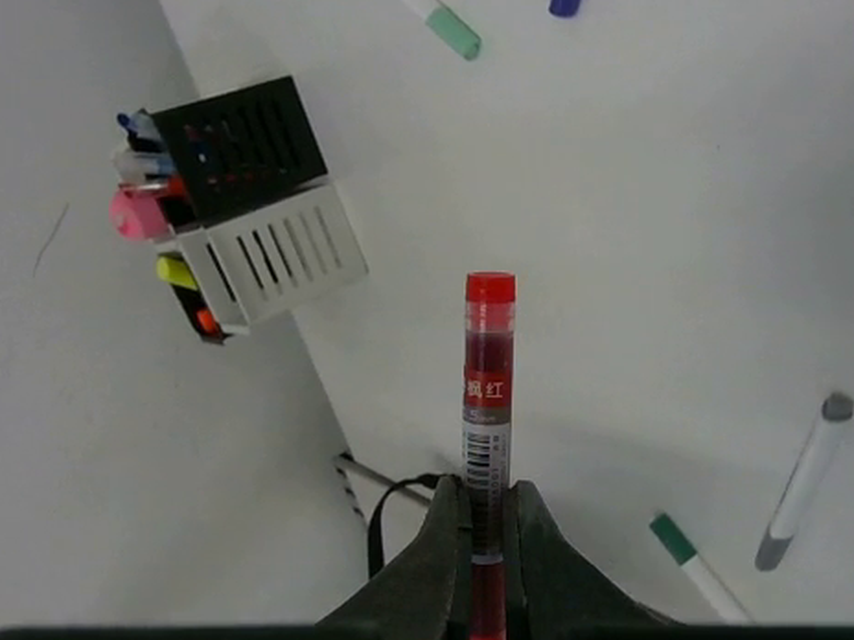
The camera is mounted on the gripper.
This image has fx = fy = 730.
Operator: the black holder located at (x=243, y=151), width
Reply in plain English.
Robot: A gripper closing on the black holder located at (x=243, y=151) needs an opening of about 0.103 m.
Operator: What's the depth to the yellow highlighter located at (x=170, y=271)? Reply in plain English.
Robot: The yellow highlighter located at (x=170, y=271) sits 0.595 m from the camera.
